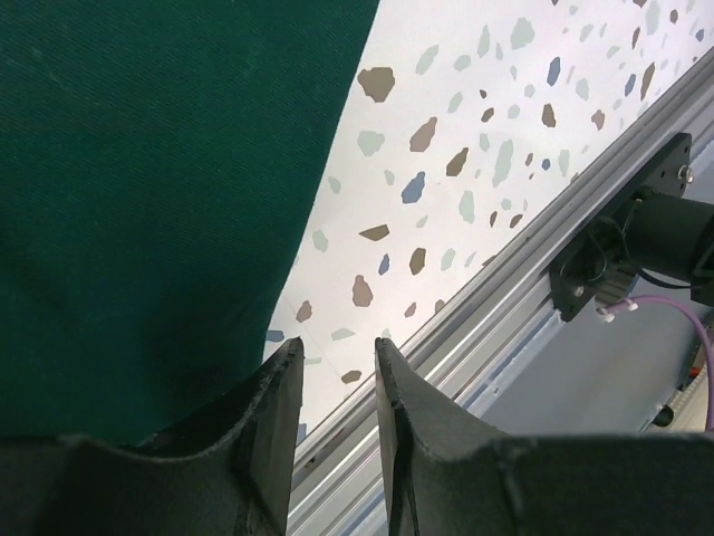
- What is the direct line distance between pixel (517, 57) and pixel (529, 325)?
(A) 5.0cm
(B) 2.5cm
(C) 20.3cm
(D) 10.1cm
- (C) 20.3cm
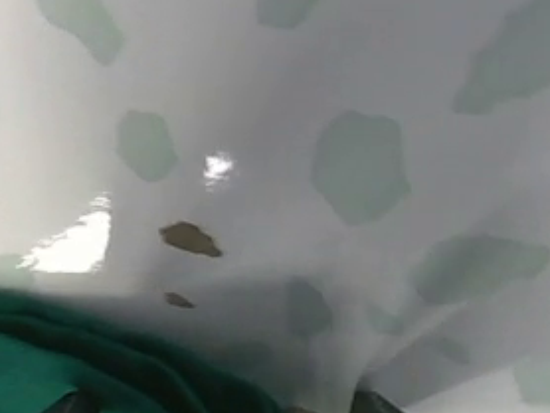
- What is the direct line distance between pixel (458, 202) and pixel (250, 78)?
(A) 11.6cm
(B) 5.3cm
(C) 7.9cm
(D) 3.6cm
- (D) 3.6cm
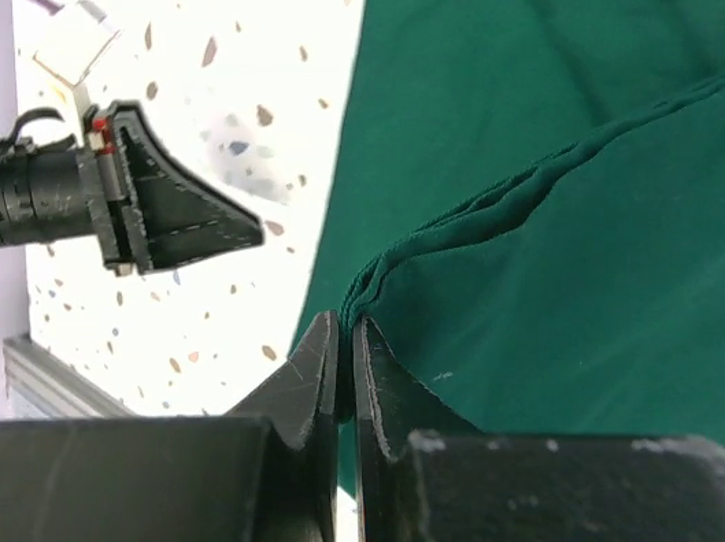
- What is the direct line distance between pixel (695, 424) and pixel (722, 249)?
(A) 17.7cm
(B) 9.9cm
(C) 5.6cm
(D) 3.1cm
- (B) 9.9cm
